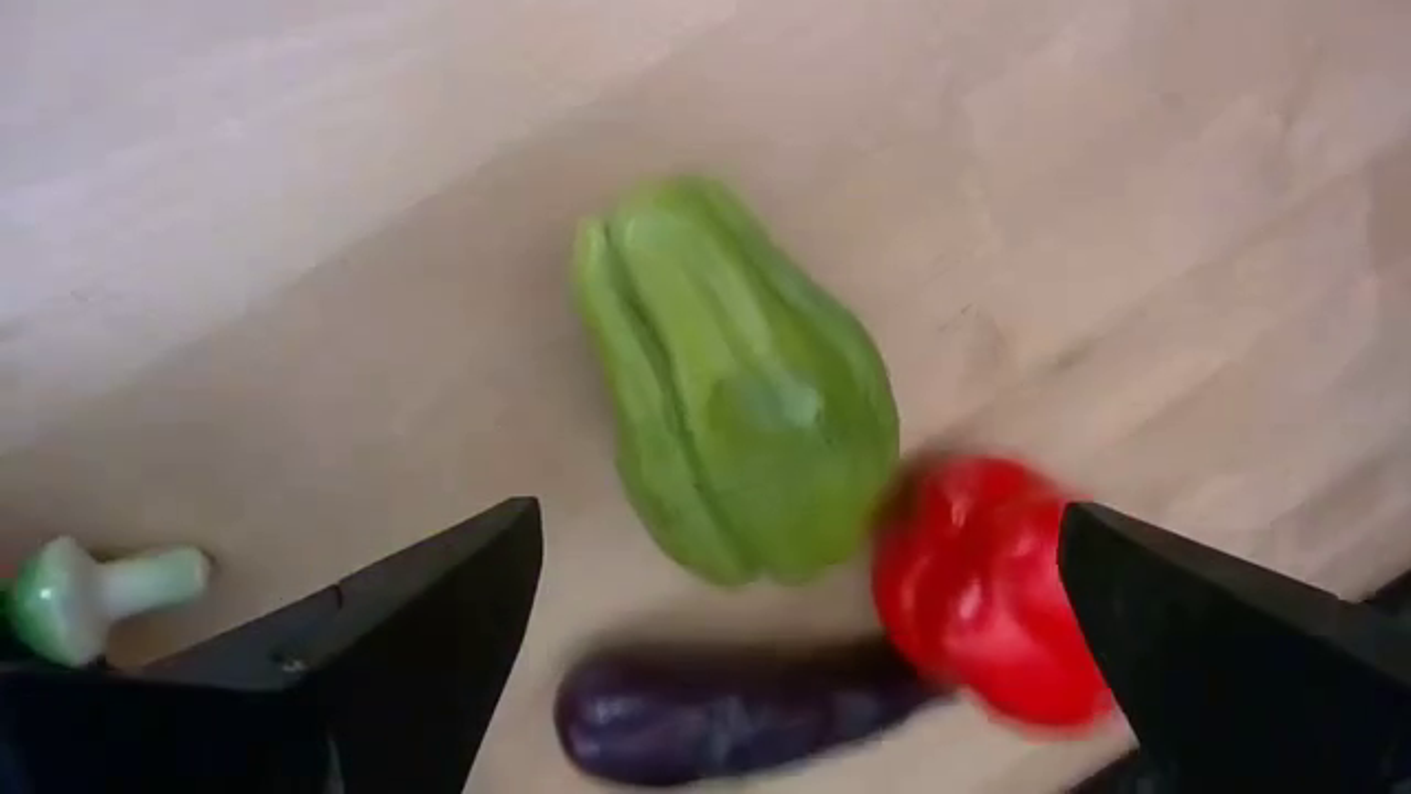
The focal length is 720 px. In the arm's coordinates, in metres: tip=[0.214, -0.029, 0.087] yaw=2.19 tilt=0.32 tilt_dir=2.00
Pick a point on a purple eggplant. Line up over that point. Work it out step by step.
Purple eggplant: at (728, 706)
Going straight down, the gripper lands at: (695, 413)
Offset right in the image ≈ 0.016 m
Offset up in the image ≈ -0.111 m
Image right, in the arm's axes = (cos(yaw), sin(yaw)) = (cos(2.19), sin(2.19)) = (-0.580, 0.814)
Image up, in the arm's axes = (-sin(yaw), cos(yaw)) = (-0.814, -0.580)
Move = offset right × image right + offset up × image up = 0.016 × (-0.580, 0.814) + (-0.111) × (-0.814, -0.580) = (0.081, 0.077) m
New position = tip + move = (0.214, -0.029) + (0.081, 0.077) = (0.295, 0.048) m
Distance to move = √(0.081² + 0.077²) = 0.112 m
Lined up before moving (within 0.02 m)? 0.112 ≥ 0.02, so no
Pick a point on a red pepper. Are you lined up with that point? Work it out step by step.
Red pepper: at (986, 585)
Going straight down, the gripper lands at: (695, 413)
Offset right in the image ≈ 0.077 m
Offset up in the image ≈ -0.059 m
Image right, in the arm's axes = (cos(yaw), sin(yaw)) = (cos(2.19), sin(2.19)) = (-0.580, 0.814)
Image up, in the arm's axes = (-sin(yaw), cos(yaw)) = (-0.814, -0.580)
Move = offset right × image right + offset up × image up = 0.077 × (-0.580, 0.814) + (-0.059) × (-0.814, -0.580) = (0.003, 0.097) m
New position = tip + move = (0.214, -0.029) + (0.003, 0.097) = (0.217, 0.068) m
Distance to move = √(0.003² + 0.097²) = 0.097 m
Lined up (within 0.02 m)? 0.097 ≥ 0.02, so no
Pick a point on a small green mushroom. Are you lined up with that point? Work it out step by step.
Small green mushroom: at (91, 596)
Going straight down, the gripper lands at: (695, 413)
Offset right in the image ≈ -0.138 m
Offset up in the image ≈ -0.047 m
Image right, in the arm's axes = (cos(yaw), sin(yaw)) = (cos(2.19), sin(2.19)) = (-0.580, 0.814)
Image up, in the arm's axes = (-sin(yaw), cos(yaw)) = (-0.814, -0.580)
Move = offset right × image right + offset up × image up = -0.138 × (-0.580, 0.814) + (-0.047) × (-0.814, -0.580) = (0.118, -0.085) m
New position = tip + move = (0.214, -0.029) + (0.118, -0.085) = (0.332, -0.114) m
Distance to move = √(0.118² + (-0.085)²) = 0.145 m
Lined up (within 0.02 m)? 0.145 ≥ 0.02, so no
